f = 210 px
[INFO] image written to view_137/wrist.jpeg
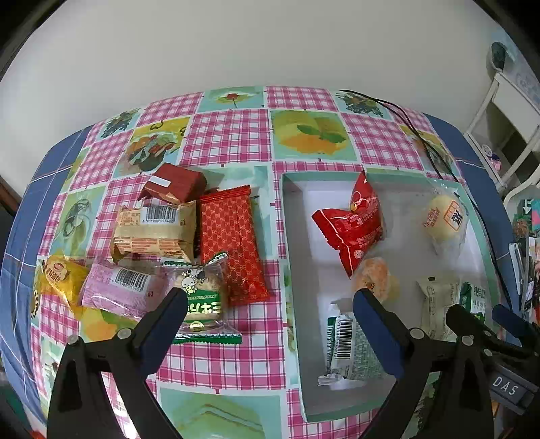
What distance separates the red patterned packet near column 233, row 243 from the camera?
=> I'd say 0.19 m.
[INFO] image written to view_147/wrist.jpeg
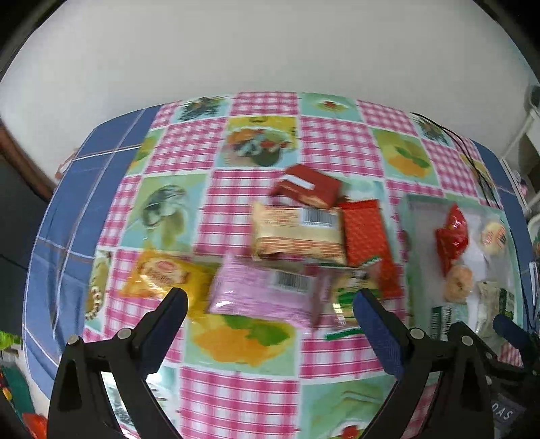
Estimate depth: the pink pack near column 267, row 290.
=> Roughly 0.17 m from the viewpoint.
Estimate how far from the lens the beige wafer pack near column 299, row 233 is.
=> 0.19 m.
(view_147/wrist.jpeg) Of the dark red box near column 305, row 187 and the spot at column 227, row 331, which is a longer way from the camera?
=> The more distant is the dark red box near column 305, row 187.
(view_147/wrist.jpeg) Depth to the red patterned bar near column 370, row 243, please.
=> It's 0.21 m away.
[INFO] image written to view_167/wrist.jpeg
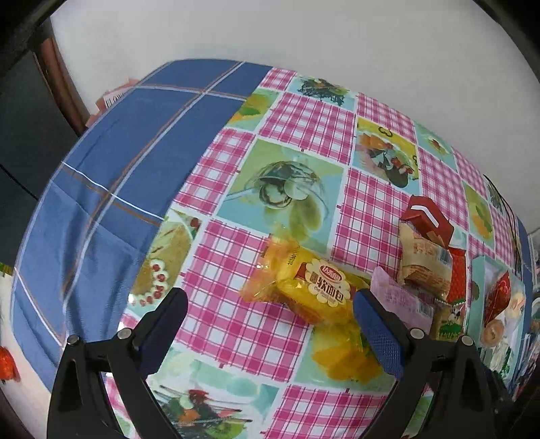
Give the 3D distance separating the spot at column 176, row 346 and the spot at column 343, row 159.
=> I'd say 0.28 m.
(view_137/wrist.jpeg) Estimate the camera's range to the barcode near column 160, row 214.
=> The camera is 0.18 m from the barcode near column 160, row 214.
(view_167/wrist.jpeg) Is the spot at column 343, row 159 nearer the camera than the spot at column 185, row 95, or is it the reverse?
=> That's the spot at column 343, row 159.
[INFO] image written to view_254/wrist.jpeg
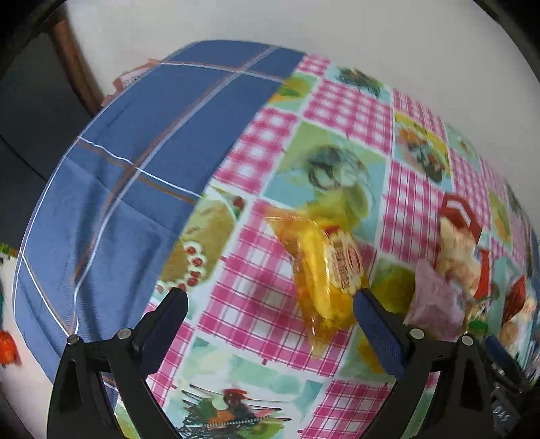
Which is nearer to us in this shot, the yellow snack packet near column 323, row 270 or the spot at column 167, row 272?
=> The yellow snack packet near column 323, row 270 is closer.
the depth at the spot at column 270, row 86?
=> About 0.24 m.
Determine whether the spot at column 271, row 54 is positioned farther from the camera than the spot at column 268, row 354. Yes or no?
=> Yes.
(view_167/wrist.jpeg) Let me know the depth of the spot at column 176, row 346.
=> 0.15 m.
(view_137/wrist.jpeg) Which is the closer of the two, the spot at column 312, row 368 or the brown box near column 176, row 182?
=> The spot at column 312, row 368 is closer.
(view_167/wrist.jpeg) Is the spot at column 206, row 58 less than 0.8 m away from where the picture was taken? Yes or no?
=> Yes.
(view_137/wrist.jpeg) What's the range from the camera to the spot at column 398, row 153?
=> It's roughly 0.26 m from the lens.
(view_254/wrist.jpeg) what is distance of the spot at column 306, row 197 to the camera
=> Maybe 0.19 m.
